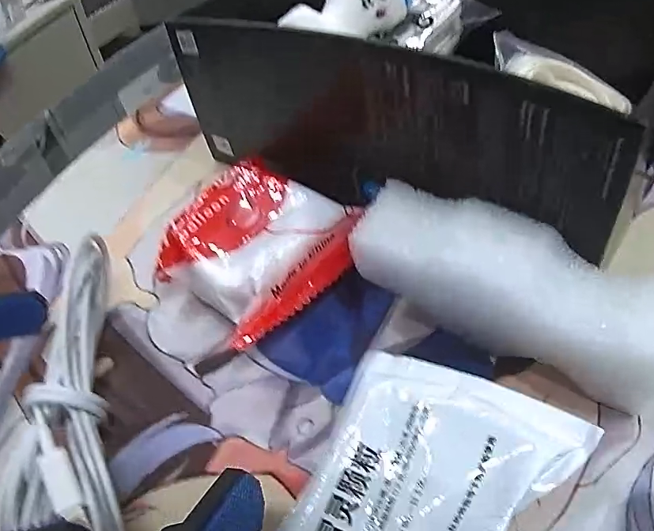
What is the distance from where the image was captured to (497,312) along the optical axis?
0.108 meters

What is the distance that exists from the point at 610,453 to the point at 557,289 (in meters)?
0.049

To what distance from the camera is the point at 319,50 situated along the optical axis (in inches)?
4.98

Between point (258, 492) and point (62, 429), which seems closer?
point (258, 492)

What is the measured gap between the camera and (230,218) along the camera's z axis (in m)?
0.158

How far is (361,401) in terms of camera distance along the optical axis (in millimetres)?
116

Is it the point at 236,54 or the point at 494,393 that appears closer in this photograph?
the point at 494,393

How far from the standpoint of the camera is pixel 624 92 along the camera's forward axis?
0.170m

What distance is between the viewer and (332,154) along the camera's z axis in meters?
0.155

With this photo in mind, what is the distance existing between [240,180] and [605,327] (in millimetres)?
126

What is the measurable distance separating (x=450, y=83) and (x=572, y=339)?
0.065 m

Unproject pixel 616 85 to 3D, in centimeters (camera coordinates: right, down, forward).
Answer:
(11.6, -8.3, 17.1)

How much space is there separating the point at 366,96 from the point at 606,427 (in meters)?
0.111

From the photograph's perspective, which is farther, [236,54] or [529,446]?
[236,54]

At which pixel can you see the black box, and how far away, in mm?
(440, 140), 115 mm

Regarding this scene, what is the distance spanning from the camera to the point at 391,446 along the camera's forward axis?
106 mm

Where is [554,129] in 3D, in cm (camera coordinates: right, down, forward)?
(4.5, -3.0, 9.1)

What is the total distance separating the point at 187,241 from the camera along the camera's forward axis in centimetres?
15.7
